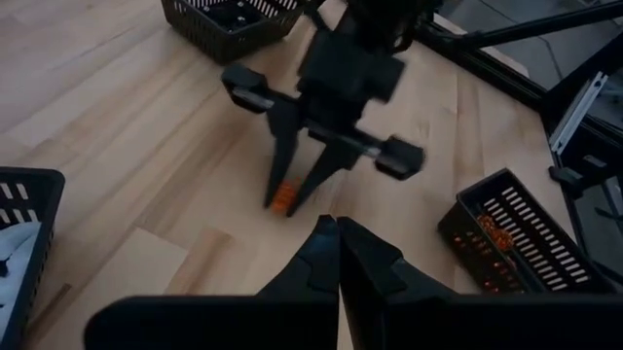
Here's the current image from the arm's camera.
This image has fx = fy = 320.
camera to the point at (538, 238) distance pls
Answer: I'd estimate 342 mm.
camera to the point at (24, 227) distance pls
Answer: I'd estimate 193 mm.
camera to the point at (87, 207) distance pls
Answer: I'd estimate 223 mm.
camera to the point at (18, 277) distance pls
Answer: I'd estimate 179 mm.
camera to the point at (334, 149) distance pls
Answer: I'd estimate 261 mm.
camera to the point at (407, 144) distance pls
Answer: I'd estimate 255 mm.
